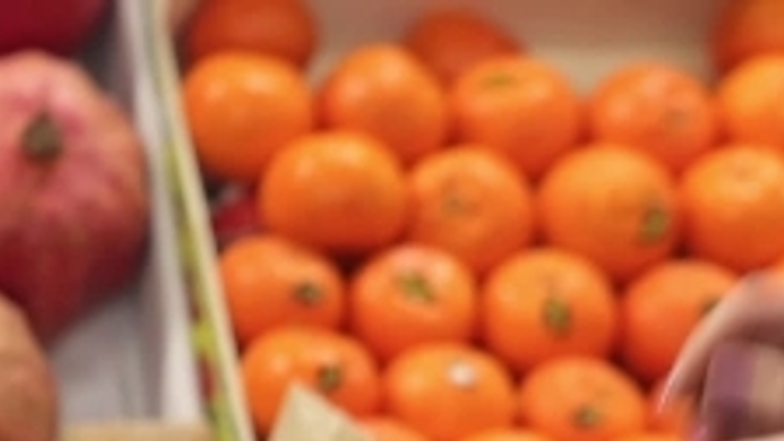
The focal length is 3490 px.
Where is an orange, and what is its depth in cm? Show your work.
Position in the image: (334, 194)
Opposite edges: (260, 183), (407, 204)
Span in the image = √((407 - 260)² + (204 - 183)²) = 148 px
Physical span ≈ 6.6 cm
Depth = focal length · physical span / span in the image = 3490 · 6.6 / 148 = 155.6 cm
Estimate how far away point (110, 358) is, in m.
1.49
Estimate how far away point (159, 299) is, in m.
1.48
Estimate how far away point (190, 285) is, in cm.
147.5
